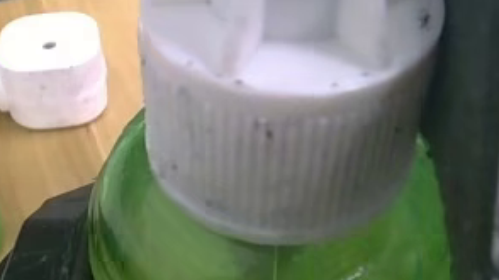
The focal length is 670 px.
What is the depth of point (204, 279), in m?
0.062
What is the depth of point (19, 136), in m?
0.369
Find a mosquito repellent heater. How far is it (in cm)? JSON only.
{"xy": [43, 72], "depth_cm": 35.2}
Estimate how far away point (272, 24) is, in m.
0.051
